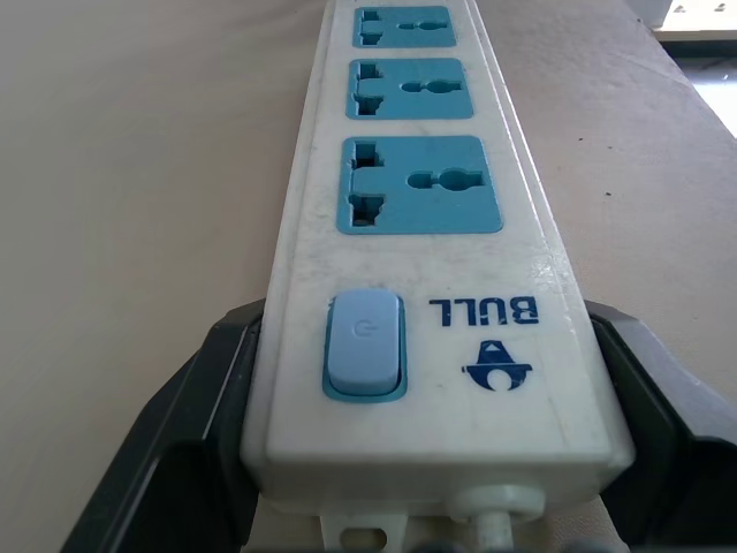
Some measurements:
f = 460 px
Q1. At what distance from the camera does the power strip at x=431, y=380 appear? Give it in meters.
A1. Looks like 0.068 m.

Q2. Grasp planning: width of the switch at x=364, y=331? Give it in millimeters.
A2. Close to 11 mm.

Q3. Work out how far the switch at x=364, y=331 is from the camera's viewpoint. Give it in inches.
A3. Somewhere near 2.8 in.

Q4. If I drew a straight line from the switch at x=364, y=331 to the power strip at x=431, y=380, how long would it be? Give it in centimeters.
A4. My estimate is 1.3 cm.

